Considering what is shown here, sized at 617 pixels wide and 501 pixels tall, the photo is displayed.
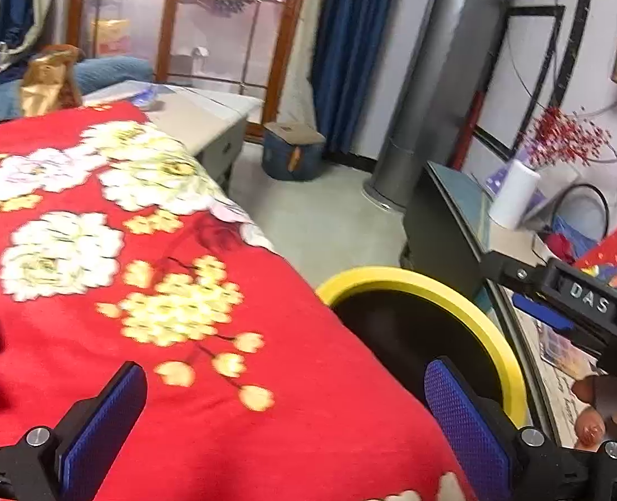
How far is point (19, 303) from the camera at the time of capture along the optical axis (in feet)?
0.575

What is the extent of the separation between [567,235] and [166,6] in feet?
7.997

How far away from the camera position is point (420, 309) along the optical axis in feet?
1.405

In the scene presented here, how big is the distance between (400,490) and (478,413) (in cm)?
10.8

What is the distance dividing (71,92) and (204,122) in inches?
17.30

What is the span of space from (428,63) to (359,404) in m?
1.676

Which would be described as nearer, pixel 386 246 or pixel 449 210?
pixel 449 210

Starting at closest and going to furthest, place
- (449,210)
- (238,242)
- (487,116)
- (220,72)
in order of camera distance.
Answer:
(238,242)
(449,210)
(487,116)
(220,72)

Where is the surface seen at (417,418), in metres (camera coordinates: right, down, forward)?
(0.072, 0.106, 0.193)

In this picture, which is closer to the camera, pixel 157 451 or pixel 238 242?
pixel 157 451

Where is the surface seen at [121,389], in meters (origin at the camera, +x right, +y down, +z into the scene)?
(-0.056, 0.041, 0.086)

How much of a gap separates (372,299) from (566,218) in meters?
0.886

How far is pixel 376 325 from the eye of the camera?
43.8 centimetres

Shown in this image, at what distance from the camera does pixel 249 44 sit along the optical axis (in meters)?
1.926

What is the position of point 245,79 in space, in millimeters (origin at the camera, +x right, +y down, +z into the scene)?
(-396, -1151, 2067)

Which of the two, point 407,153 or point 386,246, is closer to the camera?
point 386,246

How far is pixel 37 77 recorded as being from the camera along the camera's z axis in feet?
1.987

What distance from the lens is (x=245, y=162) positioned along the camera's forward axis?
1.828 metres

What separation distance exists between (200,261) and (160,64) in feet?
7.538

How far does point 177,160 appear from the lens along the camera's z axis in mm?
375

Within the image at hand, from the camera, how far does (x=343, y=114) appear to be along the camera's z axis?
6.087 feet

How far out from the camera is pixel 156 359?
0.178m

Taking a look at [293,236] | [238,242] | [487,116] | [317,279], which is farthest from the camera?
[487,116]
